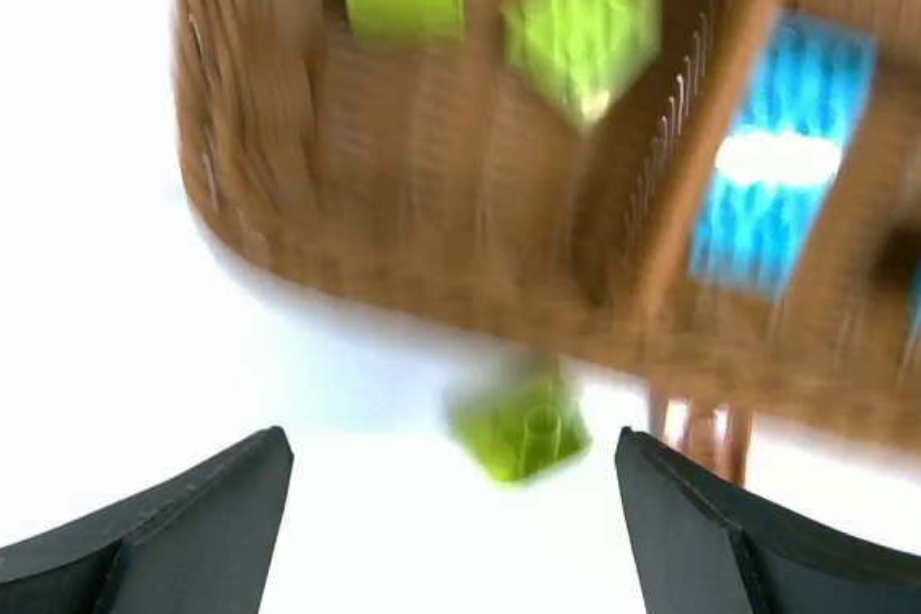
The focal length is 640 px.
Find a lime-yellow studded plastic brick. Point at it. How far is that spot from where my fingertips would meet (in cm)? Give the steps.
Where the fingertips would meet: pixel (450, 443), depth ≈ 14.9 cm
Lime-yellow studded plastic brick: pixel (396, 5), depth ≈ 17.7 cm
Forward = object depth - fingertip depth = 17.7 - 14.9 = 2.8 cm
Right of the fingertips ≈ -1.6 cm
Down from the fingertips ≈ -11.8 cm
Total distance = √(forward² + right² + down²) = √(2.8² + (-1.6)² + (-11.8)²) = 12.2 cm
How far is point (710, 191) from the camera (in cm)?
18.7
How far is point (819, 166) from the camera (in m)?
0.186
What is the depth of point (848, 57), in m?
0.174
